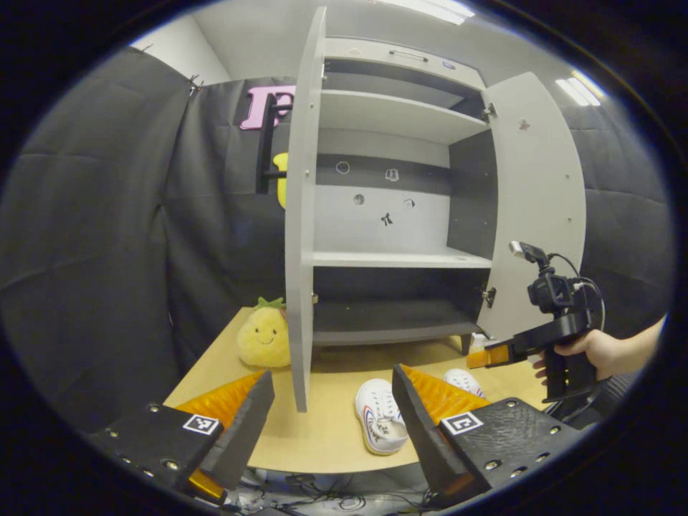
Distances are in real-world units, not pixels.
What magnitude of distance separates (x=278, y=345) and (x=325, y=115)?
2.529ft

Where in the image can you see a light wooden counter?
(325,436)

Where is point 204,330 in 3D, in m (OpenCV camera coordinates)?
(-0.648, 0.386, 0.876)

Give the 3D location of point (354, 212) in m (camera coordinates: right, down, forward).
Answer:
(0.036, -0.177, 0.768)

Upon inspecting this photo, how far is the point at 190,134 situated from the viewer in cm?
69.5

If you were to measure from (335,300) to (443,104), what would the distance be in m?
0.97

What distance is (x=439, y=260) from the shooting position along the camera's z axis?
0.53 m

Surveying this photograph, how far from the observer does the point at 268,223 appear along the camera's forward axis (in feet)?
2.76

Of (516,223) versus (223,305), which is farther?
(223,305)

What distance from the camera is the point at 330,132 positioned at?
0.69 meters

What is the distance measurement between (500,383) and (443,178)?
81.9 centimetres

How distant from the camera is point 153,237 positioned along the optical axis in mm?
680

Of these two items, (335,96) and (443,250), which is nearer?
(335,96)

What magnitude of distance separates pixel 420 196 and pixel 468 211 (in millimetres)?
187

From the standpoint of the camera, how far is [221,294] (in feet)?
2.85

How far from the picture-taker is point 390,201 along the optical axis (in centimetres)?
76.9

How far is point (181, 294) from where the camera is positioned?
82.6 cm

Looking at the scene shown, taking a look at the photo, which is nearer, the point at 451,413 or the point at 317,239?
the point at 451,413
